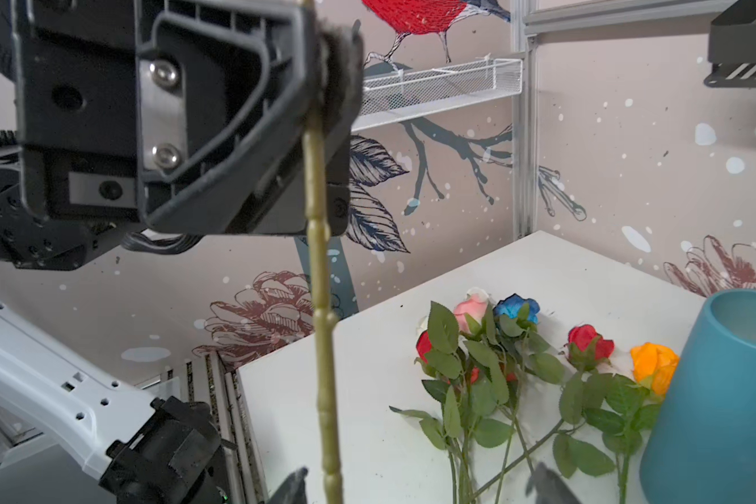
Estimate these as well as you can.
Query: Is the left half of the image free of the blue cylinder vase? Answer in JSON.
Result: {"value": "yes"}
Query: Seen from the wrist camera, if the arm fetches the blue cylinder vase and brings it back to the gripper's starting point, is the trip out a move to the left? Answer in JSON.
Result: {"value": "no"}
